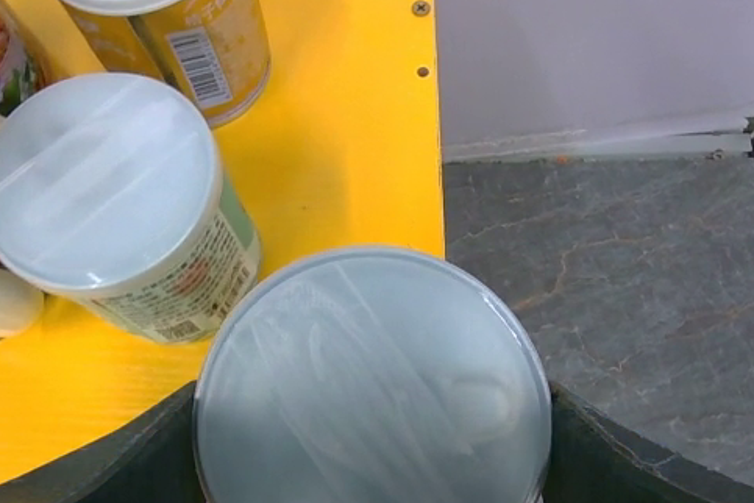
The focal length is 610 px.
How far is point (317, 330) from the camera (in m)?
0.121
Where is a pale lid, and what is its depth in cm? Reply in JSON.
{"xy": [373, 422], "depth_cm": 12.1}
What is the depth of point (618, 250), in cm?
60.3
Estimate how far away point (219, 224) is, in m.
0.180
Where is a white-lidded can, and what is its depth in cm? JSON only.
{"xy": [110, 205], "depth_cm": 16.5}
